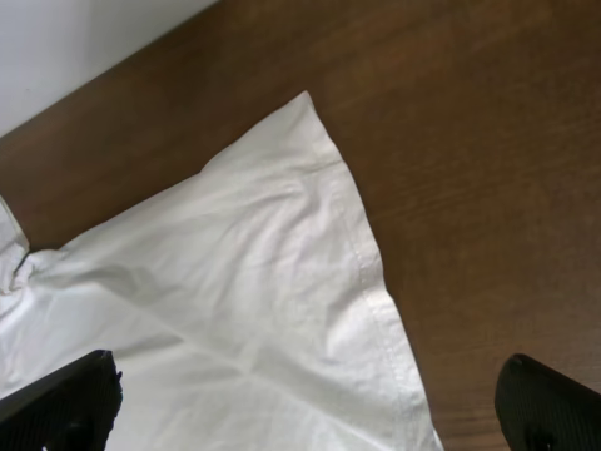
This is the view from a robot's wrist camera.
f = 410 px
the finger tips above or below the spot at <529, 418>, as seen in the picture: above
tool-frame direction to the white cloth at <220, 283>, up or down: down
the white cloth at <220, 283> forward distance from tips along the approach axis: 9.6 in
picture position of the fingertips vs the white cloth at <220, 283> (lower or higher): lower
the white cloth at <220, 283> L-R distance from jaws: left by 3.2 in
